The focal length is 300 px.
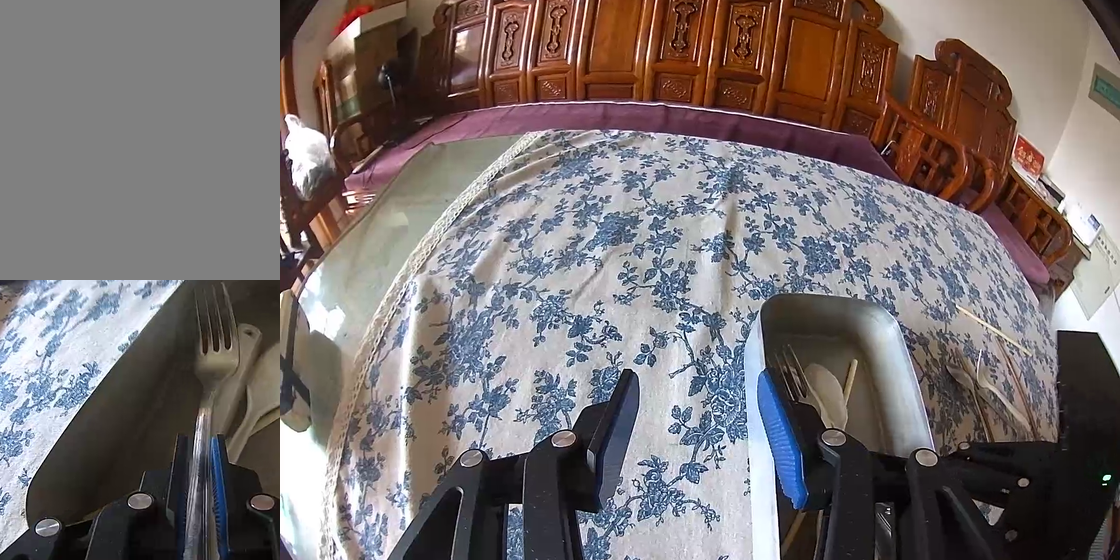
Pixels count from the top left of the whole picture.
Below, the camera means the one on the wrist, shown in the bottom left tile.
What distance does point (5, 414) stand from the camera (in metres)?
0.239

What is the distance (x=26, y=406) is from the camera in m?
0.233

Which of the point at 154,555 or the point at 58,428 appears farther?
the point at 58,428

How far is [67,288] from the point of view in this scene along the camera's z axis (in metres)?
0.281

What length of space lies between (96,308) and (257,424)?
0.569ft

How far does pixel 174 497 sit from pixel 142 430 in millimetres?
97

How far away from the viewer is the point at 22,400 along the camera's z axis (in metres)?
0.237

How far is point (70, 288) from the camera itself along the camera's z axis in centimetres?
28.0

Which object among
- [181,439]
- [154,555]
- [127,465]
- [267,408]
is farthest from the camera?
[127,465]

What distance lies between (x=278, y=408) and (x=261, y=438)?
0.79 inches

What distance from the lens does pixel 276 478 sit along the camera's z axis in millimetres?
145

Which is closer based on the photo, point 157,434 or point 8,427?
point 157,434

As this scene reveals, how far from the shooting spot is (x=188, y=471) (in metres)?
0.103

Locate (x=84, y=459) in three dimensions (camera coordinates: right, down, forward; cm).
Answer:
(-2.9, 2.1, 15.4)

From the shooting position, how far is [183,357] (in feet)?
0.590

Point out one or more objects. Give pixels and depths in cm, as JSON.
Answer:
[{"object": "metal fork", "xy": [213, 339], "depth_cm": 14.9}]

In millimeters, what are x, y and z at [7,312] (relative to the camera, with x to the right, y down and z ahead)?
(-161, -117, 309)

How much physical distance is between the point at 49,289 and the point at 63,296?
0.032 metres
